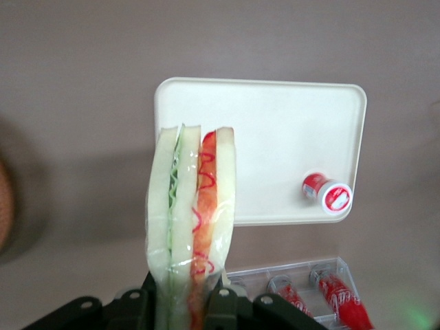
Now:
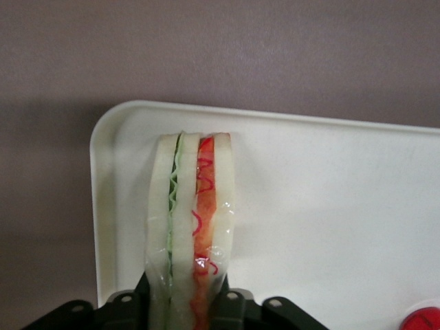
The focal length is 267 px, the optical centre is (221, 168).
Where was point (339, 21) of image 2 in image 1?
[249, 48]
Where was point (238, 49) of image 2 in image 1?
[212, 61]
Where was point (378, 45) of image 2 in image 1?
[266, 56]
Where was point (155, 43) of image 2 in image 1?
[181, 61]
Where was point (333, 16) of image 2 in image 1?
[247, 46]
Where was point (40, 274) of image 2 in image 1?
[135, 162]
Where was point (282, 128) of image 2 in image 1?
[232, 90]
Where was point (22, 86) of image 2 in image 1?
[132, 80]
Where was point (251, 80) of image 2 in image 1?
[218, 72]
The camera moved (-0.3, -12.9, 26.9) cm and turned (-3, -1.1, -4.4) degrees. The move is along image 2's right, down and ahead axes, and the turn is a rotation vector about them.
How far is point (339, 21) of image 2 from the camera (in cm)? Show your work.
Match in image 1: (249, 48)
Lens distortion: small
Without the rotation = (249, 48) rotated by (3, 1.1, 4.4) degrees = (265, 33)
Parallax in x = 265 − 339 = -74 px
Pixels from centre = 265 − 221 = 44 px
Depth = (focal length × move right − pixels from centre × move ahead) / parallax = (267 × (-0.3) − 44 × 26.9) / (-74) = (-80.1 − 1183.6) / (-74) = -1263.7 / (-74) = 17.1 cm
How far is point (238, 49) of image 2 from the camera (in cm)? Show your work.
Match in image 1: (212, 61)
Lens distortion: small
Without the rotation = (212, 61) rotated by (3, 1.1, 4.4) degrees = (226, 44)
Parallax in x = 226 − 238 = -12 px
Pixels from centre = 226 − 221 = 5 px
Depth = (focal length × move right − pixels from centre × move ahead) / parallax = (267 × (-0.3) − 5 × 26.9) / (-12) = (-80.1 − 134.5) / (-12) = -214.6 / (-12) = 17.9 cm
